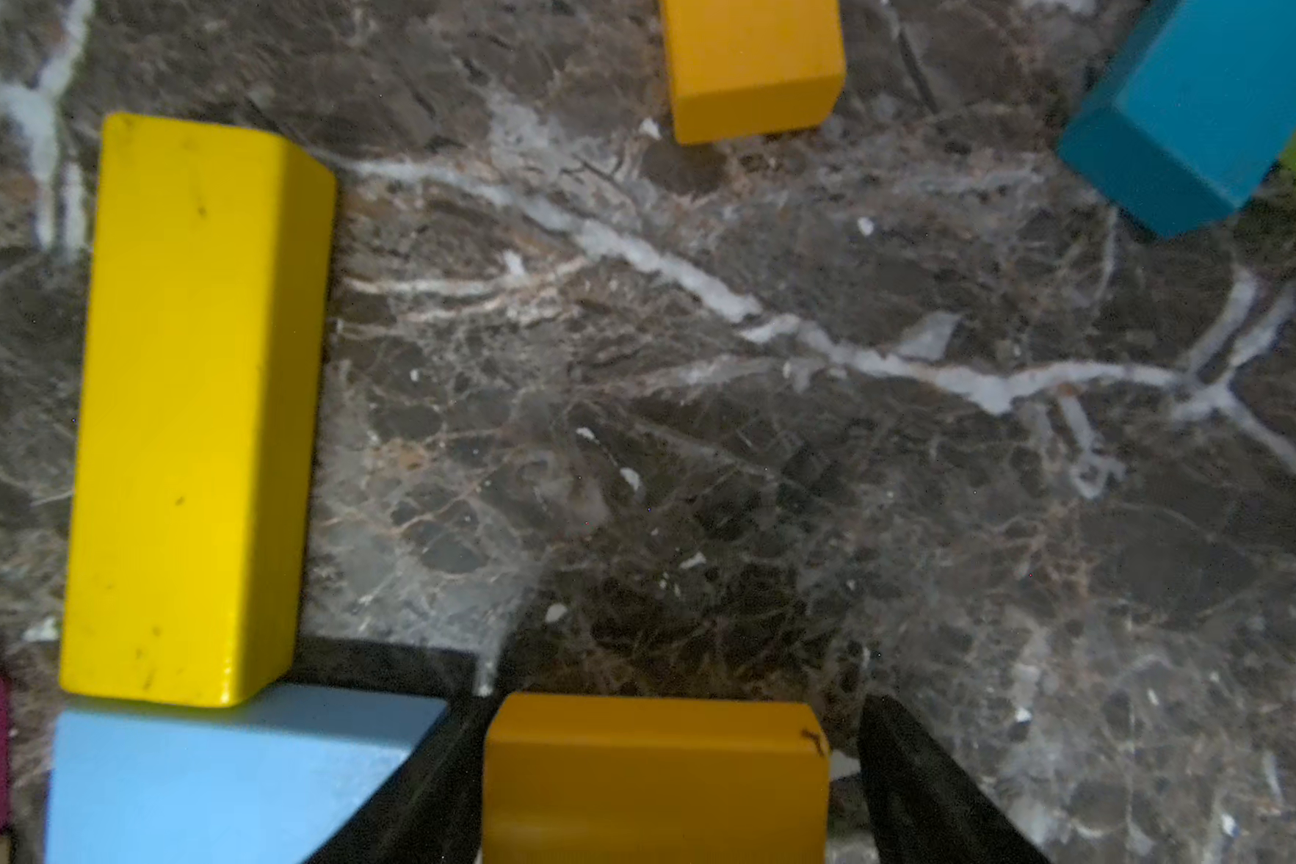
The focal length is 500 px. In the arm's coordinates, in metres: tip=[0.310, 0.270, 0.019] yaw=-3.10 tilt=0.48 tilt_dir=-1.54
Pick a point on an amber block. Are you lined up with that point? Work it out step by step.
Amber block: pixel (656, 777)
Going straight down, the gripper lands at: (677, 718)
Offset right in the picture ≈ -0.003 m
Offset up in the picture ≈ -0.002 m
Picture right, in the arm's axes = (cos(yaw), sin(yaw)) = (cos(-3.10), sin(-3.10)) = (-0.999, -0.042)
Picture up, in the arm's axes = (-sin(yaw), cos(yaw)) = (0.042, -0.999)
Move = offset right × picture right + offset up × picture up = -0.003 × (-0.999, -0.042) + (-0.002) × (0.042, -0.999) = (0.003, 0.002) m
Goal = tip + move = (0.310, 0.270) + (0.003, 0.002) = (0.313, 0.272) m
Length of the move = √(0.003² + 0.002²) = 0.004 m
Lined up (within 0.02 m)? 0.004 < 0.02, so yes
